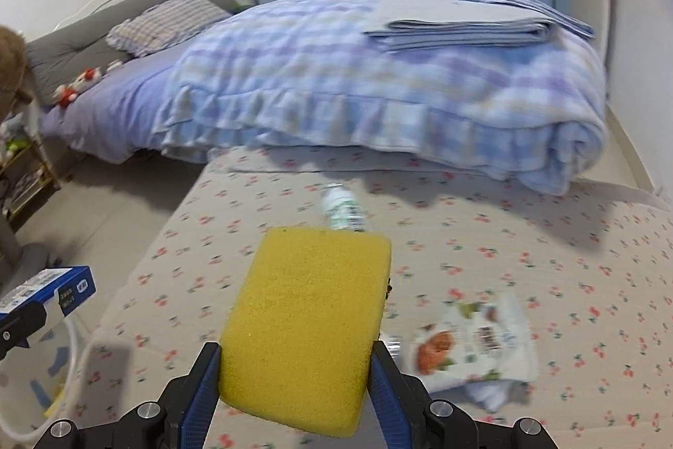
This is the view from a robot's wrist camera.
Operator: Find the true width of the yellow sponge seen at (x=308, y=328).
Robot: 0.059 m.
